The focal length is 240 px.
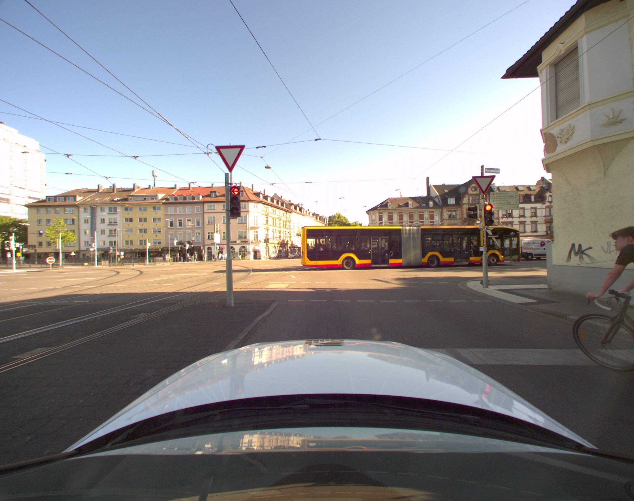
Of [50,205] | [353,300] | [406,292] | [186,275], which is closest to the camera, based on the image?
[353,300]

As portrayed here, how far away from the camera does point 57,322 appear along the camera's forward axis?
5061 millimetres

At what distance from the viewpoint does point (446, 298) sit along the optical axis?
7.34 metres

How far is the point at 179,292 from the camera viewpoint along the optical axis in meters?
8.56

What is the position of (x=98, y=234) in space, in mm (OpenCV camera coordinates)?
(-55056, -3573, 58634)

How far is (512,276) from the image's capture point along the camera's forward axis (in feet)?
38.4

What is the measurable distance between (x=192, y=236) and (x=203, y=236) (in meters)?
2.80

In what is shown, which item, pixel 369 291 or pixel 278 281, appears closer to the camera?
pixel 369 291

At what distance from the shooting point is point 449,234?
60.3ft

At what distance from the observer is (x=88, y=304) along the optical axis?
22.2ft

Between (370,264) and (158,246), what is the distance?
59821 millimetres

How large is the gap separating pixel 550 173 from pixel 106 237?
7894 centimetres

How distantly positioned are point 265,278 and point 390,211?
50256mm

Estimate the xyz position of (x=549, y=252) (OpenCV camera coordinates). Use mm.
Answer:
(7394, 97, 7704)

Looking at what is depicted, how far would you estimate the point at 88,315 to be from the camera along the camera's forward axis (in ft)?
18.4

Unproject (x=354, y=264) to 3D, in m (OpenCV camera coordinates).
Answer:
(2.44, 1.14, 17.39)

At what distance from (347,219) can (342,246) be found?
5291cm

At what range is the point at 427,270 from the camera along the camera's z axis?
1606cm

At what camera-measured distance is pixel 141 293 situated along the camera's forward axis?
27.8 ft

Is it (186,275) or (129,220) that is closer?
(186,275)

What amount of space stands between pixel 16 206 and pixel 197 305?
387ft

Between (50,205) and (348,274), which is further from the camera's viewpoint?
(50,205)

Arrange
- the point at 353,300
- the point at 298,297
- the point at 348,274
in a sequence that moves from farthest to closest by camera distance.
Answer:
the point at 348,274 → the point at 298,297 → the point at 353,300
